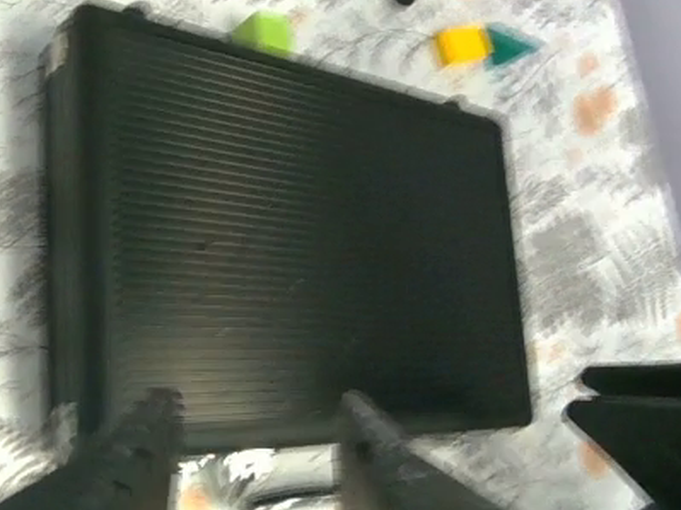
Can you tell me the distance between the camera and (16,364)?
326 millimetres

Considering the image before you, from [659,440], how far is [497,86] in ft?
1.159

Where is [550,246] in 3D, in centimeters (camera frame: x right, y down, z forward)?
(17.1, -0.6, 62.7)

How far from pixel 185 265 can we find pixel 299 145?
0.320ft

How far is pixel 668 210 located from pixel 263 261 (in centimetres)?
55.7

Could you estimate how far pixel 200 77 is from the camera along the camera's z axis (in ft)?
1.155

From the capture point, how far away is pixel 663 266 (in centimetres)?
74.4

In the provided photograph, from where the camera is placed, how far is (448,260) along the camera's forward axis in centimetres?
44.2

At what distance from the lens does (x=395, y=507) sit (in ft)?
0.281

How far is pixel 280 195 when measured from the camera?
0.368m

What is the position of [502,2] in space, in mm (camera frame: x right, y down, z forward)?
(134, -212, 654)

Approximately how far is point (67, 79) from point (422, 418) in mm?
249

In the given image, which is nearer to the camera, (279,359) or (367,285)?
(279,359)

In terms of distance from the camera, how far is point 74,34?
32.0 centimetres

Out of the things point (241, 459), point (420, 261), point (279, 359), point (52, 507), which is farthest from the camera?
point (420, 261)

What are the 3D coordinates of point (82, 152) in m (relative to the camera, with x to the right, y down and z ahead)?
(-0.111, -0.044, 0.309)

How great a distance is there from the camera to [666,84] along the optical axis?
78.6 cm

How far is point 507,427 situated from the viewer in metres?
0.447

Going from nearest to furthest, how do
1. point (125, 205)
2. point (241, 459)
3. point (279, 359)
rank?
point (125, 205), point (279, 359), point (241, 459)

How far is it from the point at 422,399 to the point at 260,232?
13.2 cm

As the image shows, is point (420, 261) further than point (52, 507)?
Yes

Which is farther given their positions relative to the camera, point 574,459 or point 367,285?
point 574,459

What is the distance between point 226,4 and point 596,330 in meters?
0.410
